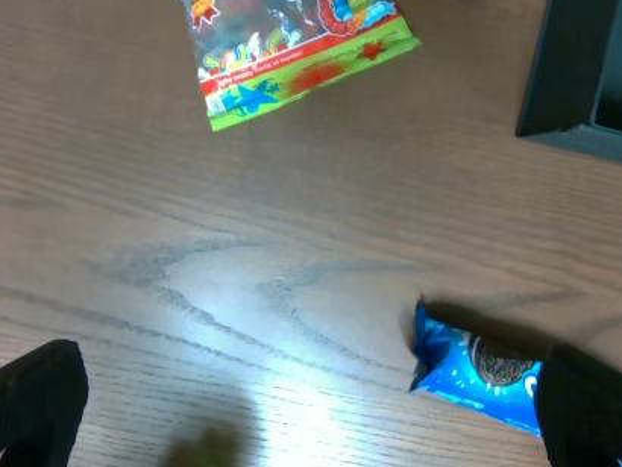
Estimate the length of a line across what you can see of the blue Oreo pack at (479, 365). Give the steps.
True size ~ 4.2 cm
Opposite edges: (465, 406), (488, 341)
Size in pixels = sqrt((488 - 465)**2 + (406 - 341)**2) = 69 px
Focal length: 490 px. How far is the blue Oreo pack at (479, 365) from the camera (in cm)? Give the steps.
Depth = focal length * true size / size in pixels = 490 * 4.2 / 69 = 29.8 cm
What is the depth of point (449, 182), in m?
0.335
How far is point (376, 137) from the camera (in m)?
0.333
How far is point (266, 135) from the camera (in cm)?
33.1
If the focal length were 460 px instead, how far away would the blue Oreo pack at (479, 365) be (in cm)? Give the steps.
Depth = focal length * true size / size in pixels = 460 * 4.2 / 69 = 28.0 cm
